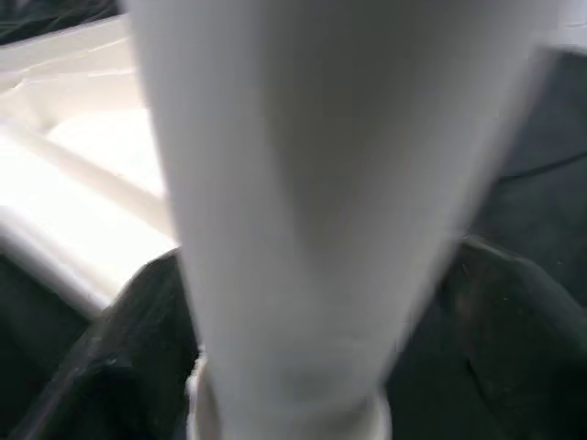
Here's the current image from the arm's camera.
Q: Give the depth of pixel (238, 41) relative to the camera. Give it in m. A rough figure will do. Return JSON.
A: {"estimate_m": 0.06}
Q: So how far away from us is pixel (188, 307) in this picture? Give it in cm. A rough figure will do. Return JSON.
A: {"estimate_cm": 7}
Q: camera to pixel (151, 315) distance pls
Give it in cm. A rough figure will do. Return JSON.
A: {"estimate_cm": 6}
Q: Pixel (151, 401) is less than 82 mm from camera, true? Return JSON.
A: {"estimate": true}
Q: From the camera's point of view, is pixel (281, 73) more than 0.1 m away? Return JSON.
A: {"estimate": false}
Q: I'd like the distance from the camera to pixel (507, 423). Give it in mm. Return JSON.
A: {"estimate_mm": 68}
